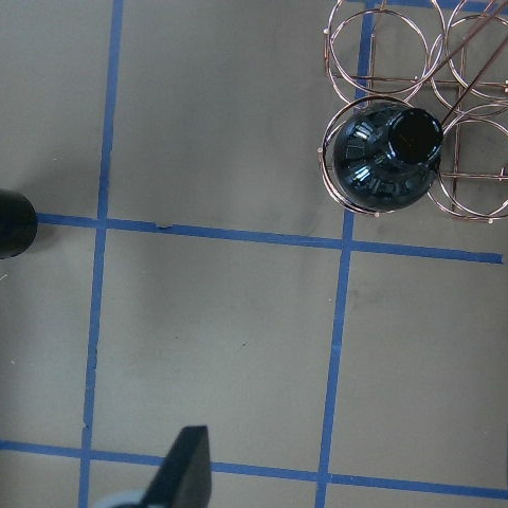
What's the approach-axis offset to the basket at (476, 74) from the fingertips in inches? roughly 13.0 in
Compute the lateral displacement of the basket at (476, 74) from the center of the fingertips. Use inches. right: 5.5 in
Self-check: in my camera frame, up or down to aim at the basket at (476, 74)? up
